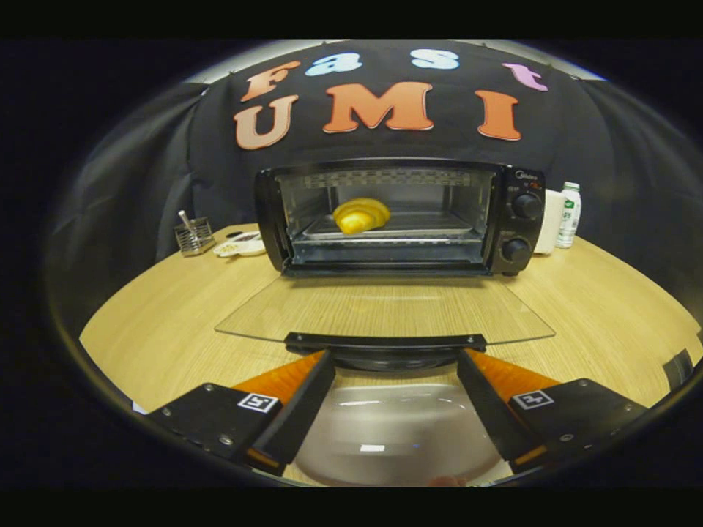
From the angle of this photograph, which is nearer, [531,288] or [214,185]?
[531,288]

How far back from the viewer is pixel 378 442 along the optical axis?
10.4 cm

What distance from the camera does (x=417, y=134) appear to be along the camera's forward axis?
68.8 cm

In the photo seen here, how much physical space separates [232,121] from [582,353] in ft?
4.370

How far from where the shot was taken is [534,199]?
0.666 feet

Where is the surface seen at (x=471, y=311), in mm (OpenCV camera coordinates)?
(133, 62, 234)

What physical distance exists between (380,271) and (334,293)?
70 millimetres

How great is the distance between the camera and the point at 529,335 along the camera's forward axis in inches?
6.87

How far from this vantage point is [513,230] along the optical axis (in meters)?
0.234

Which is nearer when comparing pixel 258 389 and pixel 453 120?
pixel 258 389

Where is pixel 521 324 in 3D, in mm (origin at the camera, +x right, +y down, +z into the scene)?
(175, 75, 193)

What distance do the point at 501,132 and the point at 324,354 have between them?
3.068 ft

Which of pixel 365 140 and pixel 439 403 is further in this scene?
pixel 365 140

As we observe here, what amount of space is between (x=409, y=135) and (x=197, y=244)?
774 mm

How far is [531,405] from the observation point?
0.050 metres

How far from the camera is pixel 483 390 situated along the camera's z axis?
0.081 metres

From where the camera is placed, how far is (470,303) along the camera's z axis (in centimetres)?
24.9

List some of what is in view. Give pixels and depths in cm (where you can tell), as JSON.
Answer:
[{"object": "white container", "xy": [550, 221], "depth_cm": 30.4}, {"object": "small white dish", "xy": [241, 245], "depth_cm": 52.2}, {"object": "pale empty dish", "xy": [397, 432], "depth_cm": 11.0}, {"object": "utensil", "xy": [194, 233]}, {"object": "black toaster oven", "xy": [518, 219], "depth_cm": 22.5}]
